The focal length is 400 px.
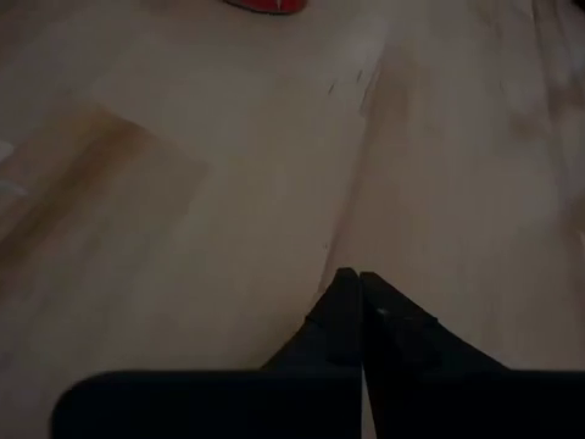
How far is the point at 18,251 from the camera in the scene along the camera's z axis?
9.7cm

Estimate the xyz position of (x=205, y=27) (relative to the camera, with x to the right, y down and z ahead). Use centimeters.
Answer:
(-3.5, -7.7, 16.3)

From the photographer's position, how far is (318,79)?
0.176 metres

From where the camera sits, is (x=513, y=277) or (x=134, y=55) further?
(x=513, y=277)

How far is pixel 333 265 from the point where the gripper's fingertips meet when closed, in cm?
2.3

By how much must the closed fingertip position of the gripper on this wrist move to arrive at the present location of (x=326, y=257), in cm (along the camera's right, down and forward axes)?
(-0.9, -0.7, 2.2)

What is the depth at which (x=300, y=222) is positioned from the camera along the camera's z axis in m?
0.133

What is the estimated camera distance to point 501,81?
0.258 metres

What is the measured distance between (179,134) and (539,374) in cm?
12.1

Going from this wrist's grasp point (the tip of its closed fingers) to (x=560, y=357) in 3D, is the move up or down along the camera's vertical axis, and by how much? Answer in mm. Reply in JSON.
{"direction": "down", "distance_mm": 36}

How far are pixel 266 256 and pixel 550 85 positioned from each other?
29.7cm

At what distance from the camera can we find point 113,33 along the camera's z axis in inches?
5.61

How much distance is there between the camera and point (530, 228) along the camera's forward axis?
18.5 cm

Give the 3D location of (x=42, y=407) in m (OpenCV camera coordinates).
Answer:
(-0.051, 0.038, 0.084)

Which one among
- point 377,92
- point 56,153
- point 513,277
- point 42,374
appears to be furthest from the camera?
point 377,92

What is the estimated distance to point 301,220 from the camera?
13.3 cm

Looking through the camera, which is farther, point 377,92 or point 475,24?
point 475,24

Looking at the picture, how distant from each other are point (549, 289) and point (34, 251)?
0.191 metres

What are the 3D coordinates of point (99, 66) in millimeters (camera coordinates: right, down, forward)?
(-62, -49, 133)

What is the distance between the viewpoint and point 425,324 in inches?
2.79

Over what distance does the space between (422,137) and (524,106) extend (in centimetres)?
12.2

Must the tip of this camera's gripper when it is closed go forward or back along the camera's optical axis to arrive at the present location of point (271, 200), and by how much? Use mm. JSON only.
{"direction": "forward", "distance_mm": 24}

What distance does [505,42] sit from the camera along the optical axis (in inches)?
11.70

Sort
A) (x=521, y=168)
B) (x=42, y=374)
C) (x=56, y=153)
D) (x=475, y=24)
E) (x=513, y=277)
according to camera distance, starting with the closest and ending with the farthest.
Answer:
1. (x=42, y=374)
2. (x=56, y=153)
3. (x=513, y=277)
4. (x=521, y=168)
5. (x=475, y=24)

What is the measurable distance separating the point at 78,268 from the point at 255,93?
9.0cm

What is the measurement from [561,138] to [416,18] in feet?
0.419
